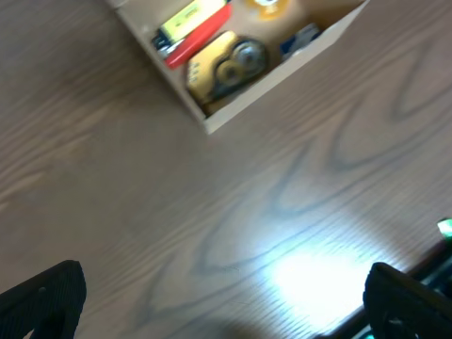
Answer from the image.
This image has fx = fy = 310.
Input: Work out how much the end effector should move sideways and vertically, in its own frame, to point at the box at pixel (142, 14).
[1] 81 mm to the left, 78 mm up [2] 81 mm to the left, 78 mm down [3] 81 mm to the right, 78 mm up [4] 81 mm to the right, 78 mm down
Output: 1
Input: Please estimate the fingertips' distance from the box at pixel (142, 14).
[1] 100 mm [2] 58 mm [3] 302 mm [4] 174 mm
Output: 3
